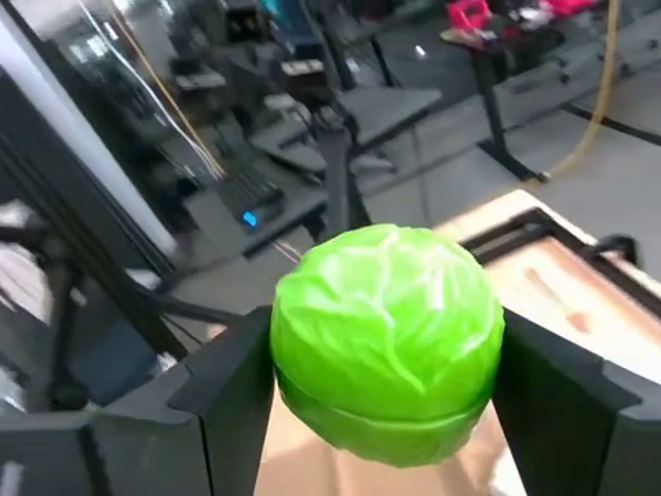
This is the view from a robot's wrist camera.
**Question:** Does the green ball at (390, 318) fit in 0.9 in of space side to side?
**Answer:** No

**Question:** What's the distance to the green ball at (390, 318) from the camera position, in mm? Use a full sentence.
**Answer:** In camera coordinates, the green ball at (390, 318) has a depth of 82 mm.

